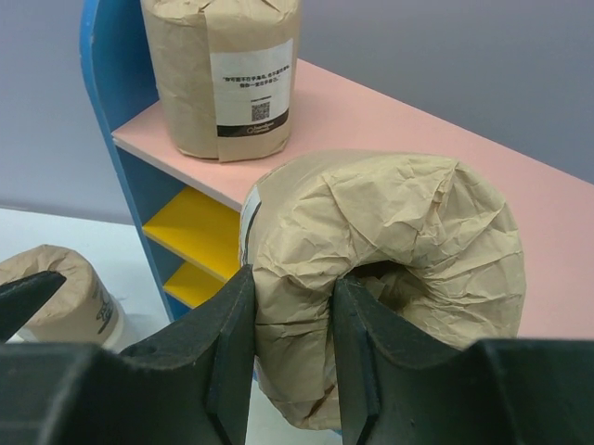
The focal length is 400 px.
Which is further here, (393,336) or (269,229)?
(269,229)

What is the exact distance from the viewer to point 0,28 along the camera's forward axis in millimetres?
473

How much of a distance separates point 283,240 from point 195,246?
1.051 ft

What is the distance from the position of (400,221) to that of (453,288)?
34 mm

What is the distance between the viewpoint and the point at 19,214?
752 millimetres

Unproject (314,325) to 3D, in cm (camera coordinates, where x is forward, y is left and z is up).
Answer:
(12.6, -0.5, -3.2)

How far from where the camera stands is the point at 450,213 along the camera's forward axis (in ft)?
0.419

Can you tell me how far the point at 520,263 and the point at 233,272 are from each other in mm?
311

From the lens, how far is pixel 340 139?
0.357 metres

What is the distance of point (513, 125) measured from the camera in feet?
1.721

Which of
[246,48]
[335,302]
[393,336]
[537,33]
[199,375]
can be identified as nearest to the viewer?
[199,375]

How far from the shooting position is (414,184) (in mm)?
121

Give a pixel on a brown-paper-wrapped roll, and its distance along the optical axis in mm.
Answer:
(395, 232), 119 mm

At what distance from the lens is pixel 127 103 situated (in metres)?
0.333

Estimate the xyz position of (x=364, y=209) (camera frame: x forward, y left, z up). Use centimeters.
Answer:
(12.1, -2.0, 0.4)

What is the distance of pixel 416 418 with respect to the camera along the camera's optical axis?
46 mm

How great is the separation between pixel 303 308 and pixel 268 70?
0.634 ft

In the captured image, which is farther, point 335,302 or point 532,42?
point 532,42
